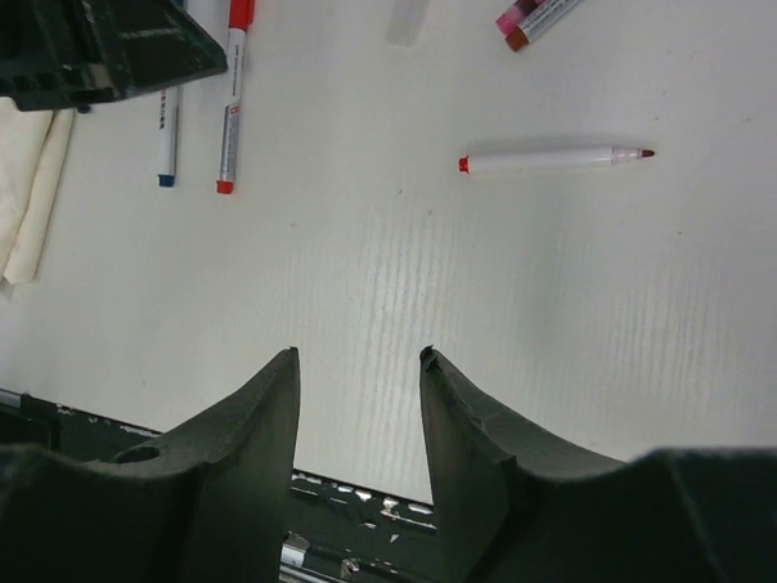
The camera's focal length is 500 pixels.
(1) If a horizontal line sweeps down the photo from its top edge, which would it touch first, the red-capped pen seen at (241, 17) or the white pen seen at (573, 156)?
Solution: the red-capped pen
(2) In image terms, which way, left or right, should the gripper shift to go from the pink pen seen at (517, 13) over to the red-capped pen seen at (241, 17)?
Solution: left
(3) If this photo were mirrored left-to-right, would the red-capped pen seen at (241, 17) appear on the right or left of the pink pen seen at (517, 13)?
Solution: right
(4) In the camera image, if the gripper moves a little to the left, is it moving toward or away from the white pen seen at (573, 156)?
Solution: away from
